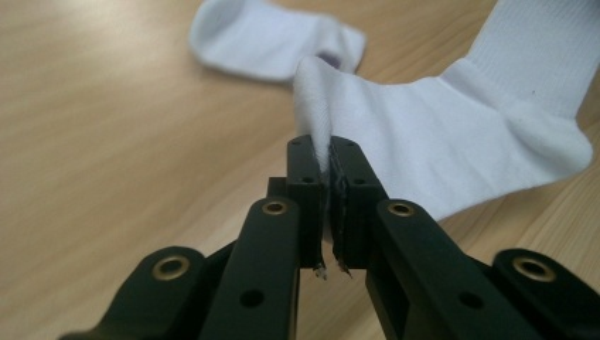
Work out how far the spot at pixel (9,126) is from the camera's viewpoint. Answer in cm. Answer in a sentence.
In this image, the depth of the spot at pixel (9,126) is roughly 18.3cm.
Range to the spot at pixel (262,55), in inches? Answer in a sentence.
The range from the camera to the spot at pixel (262,55) is 8.9in.
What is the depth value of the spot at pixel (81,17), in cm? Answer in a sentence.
The spot at pixel (81,17) has a depth from the camera of 24.2cm.
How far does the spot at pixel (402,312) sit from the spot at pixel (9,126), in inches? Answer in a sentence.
Measured in 3D, the distance from the spot at pixel (9,126) to the spot at pixel (402,312) is 9.3in.
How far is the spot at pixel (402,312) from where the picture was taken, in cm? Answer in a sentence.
The camera sees the spot at pixel (402,312) at a depth of 6.9cm.
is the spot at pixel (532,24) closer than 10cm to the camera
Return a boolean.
false
